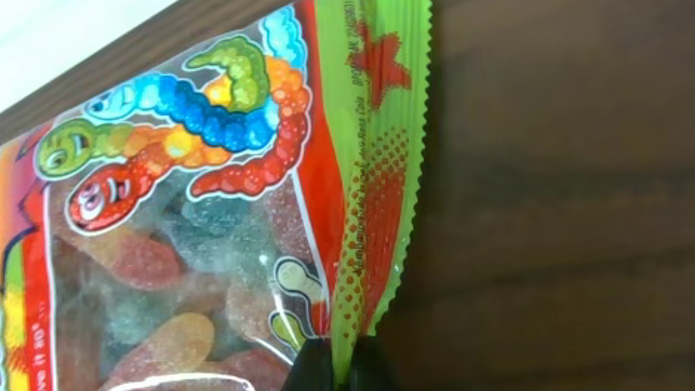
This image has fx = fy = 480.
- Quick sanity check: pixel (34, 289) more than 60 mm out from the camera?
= Yes.
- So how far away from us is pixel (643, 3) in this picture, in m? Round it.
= 0.10
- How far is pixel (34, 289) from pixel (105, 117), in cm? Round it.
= 4
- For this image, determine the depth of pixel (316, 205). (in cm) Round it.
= 10
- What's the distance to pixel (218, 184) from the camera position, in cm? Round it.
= 10
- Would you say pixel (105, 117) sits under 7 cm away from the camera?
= No.
